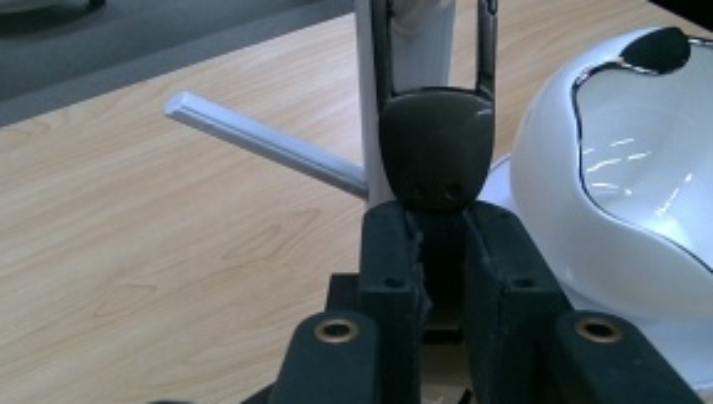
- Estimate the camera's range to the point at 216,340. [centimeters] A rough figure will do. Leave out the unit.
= 26
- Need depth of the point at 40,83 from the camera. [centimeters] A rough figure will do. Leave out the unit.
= 139
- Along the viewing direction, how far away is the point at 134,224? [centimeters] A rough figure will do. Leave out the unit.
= 32
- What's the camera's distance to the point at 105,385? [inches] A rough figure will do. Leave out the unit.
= 10
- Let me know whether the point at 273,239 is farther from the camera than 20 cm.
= yes
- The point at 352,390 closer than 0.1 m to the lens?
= yes
